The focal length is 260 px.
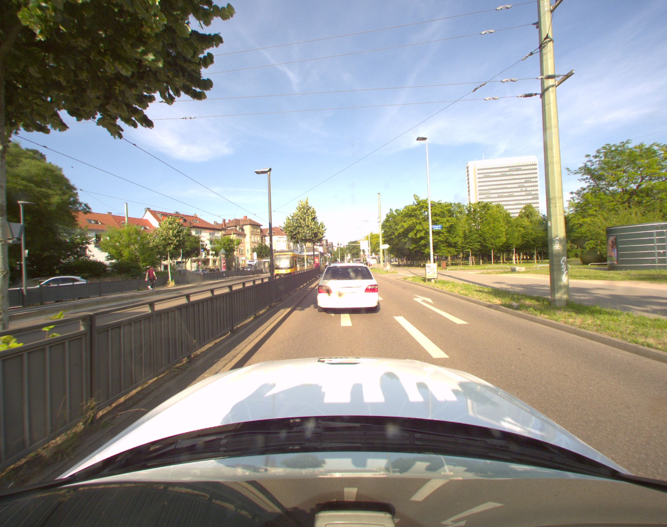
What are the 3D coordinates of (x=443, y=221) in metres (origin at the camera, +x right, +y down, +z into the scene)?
(13.82, -5.21, 31.99)

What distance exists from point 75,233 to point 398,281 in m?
37.6

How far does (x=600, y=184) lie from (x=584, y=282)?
24.1 m

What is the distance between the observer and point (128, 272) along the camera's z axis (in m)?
29.6

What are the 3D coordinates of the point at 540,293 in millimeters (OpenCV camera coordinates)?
(7439, 1062, 9124)

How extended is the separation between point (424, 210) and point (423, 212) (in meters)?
4.85

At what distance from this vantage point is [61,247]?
27.7 metres

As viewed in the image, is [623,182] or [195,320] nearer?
[195,320]

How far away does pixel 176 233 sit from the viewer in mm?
20932

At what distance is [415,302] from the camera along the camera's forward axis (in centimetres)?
902

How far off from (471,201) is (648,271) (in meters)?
25.9

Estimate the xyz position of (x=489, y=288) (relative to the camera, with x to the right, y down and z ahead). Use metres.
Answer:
(6.52, 1.04, 10.65)

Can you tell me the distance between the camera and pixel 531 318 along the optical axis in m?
6.07

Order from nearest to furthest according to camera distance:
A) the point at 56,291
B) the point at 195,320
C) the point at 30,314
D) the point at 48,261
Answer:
the point at 195,320 → the point at 30,314 → the point at 56,291 → the point at 48,261

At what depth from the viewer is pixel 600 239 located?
23167 millimetres

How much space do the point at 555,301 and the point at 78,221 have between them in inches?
1353

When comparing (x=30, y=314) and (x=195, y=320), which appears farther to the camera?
(x=30, y=314)

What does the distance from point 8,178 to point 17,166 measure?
150 mm

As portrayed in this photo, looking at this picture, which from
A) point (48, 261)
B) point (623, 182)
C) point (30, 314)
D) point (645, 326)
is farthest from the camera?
point (623, 182)

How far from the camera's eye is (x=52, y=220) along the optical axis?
21.3 metres

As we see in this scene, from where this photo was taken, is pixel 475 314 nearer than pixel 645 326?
No

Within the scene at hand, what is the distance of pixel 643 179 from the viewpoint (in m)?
23.5

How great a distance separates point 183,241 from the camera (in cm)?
2155
